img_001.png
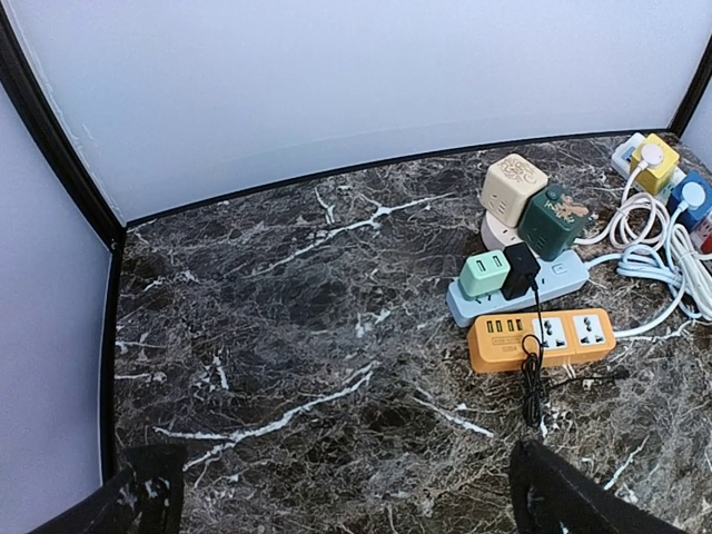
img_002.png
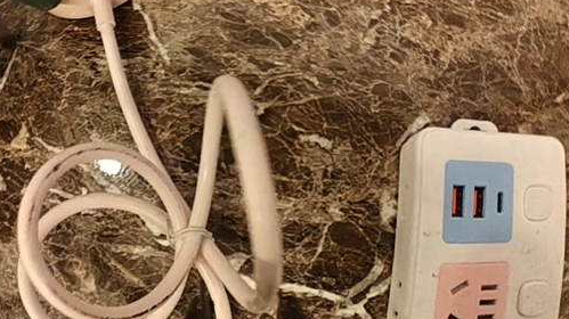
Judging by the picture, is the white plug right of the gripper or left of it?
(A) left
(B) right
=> B
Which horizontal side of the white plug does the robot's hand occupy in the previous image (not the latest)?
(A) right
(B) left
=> B
